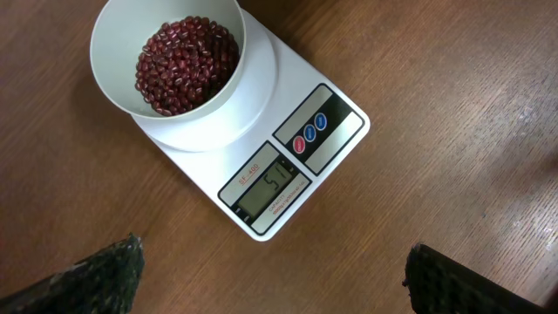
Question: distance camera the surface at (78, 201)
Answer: 28.6 cm.

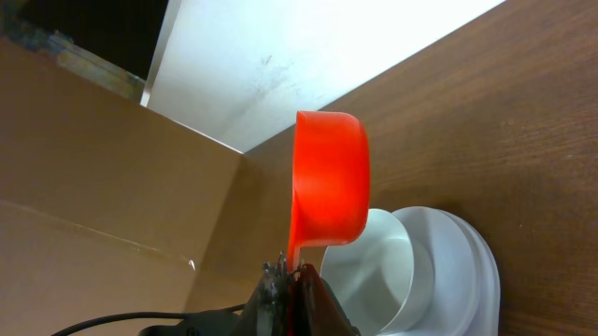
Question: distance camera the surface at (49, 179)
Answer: 81.9 cm.

